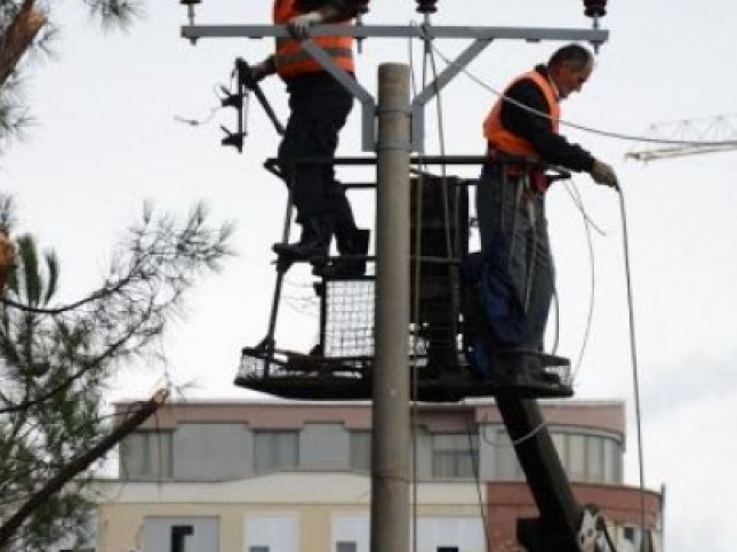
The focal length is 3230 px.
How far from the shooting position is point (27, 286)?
72.6ft

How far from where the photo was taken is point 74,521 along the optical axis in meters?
21.8

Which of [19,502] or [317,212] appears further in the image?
[19,502]

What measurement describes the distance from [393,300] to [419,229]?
7.12 feet

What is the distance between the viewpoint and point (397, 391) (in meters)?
13.0

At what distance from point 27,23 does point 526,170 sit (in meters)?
5.10

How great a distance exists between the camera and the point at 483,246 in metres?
15.8

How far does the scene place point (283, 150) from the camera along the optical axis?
1609 centimetres

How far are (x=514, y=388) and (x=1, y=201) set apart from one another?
5613 mm

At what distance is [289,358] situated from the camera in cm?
1569

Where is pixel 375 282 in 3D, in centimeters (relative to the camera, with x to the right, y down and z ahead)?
(3, 3, 1332)

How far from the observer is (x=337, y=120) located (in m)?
16.1

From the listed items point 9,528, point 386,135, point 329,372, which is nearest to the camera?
point 386,135

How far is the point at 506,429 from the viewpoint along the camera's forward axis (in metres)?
16.5

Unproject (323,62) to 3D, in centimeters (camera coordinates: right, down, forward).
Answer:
(-19, -93, 1400)

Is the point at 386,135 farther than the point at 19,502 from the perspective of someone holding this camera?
No

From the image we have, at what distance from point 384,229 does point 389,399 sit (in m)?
0.71

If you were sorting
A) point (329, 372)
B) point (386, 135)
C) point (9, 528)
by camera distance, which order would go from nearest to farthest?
point (386, 135), point (329, 372), point (9, 528)

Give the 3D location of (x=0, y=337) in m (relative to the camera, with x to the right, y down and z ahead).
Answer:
(-2.33, 0.39, 20.48)

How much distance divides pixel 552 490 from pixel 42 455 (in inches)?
190

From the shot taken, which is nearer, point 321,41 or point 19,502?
point 321,41

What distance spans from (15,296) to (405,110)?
8.79 metres

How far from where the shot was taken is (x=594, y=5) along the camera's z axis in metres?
14.4
